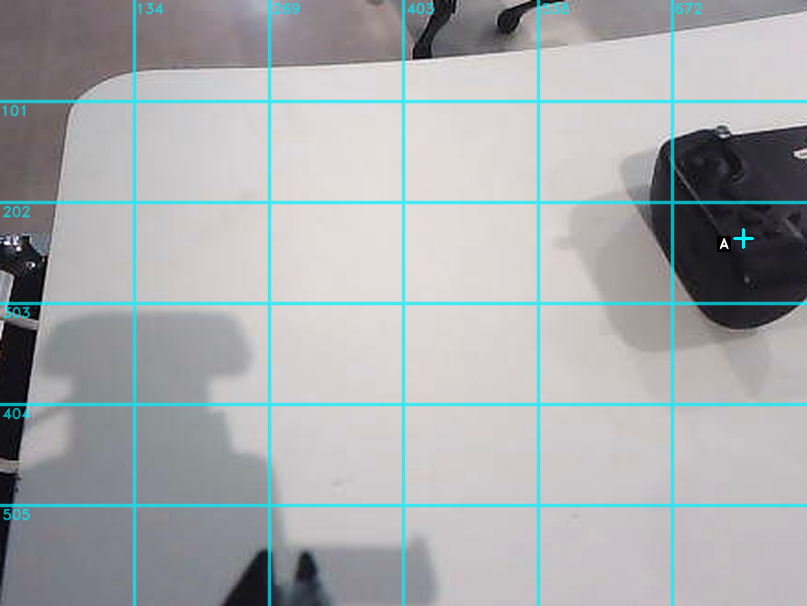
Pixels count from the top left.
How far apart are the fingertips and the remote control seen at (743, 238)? around 32.7cm
